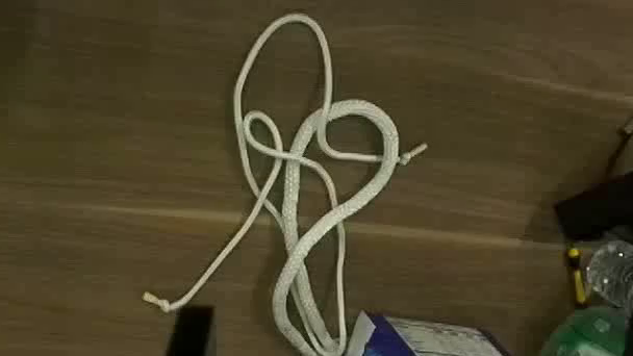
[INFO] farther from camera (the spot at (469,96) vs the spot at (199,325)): the spot at (469,96)
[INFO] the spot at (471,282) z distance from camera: 82 centimeters
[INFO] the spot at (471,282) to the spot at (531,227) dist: 9 centimeters
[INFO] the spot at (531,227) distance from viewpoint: 82 centimeters
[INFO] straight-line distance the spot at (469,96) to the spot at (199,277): 31 centimeters
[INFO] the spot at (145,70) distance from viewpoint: 63 centimeters
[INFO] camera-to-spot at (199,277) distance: 72 centimeters
